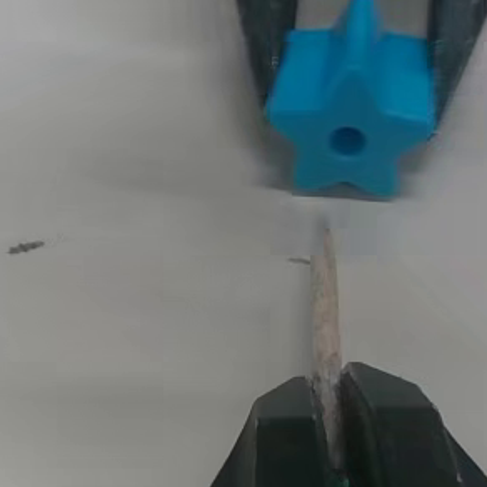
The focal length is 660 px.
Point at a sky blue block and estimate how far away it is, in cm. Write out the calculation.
Position in the image: (349, 100)
Edges: (274, 84), (432, 98)
Span in the image = √((432 - 274)² + (98 - 84)²) = 159 px
Actual span ≈ 3.3 cm
Distance from the camera = focal length × actual span / span in the image = 660 × 3.3 / 159 = 13.7 cm
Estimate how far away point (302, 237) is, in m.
0.137
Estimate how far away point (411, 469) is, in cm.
6.9
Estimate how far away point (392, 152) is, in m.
0.135
